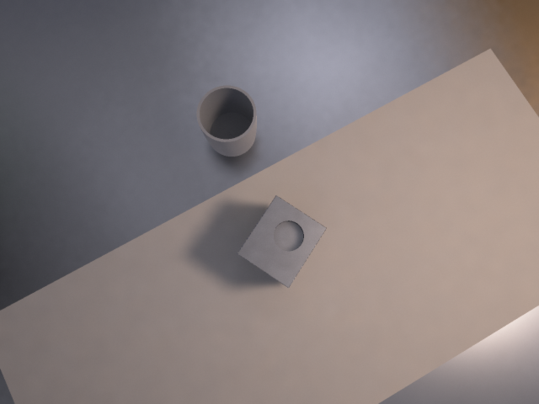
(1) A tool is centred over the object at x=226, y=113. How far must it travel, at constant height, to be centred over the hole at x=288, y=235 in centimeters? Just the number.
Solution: 14.0
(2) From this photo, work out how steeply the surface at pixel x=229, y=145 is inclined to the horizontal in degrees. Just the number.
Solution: 89
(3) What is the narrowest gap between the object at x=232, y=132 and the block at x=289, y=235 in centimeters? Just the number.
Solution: 6.9
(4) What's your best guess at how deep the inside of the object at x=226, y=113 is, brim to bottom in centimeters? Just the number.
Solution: 5.9
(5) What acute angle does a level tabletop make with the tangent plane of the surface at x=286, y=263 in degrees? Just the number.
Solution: 0
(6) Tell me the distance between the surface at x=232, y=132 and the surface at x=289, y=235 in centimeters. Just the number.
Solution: 15.2
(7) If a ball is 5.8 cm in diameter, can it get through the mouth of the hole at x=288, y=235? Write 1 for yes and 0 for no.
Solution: 0
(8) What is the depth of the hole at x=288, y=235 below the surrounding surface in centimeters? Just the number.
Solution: 0.7
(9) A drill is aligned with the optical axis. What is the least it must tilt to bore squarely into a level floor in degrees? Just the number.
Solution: 9
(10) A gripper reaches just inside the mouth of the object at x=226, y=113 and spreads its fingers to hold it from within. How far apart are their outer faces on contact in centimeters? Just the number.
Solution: 5.5
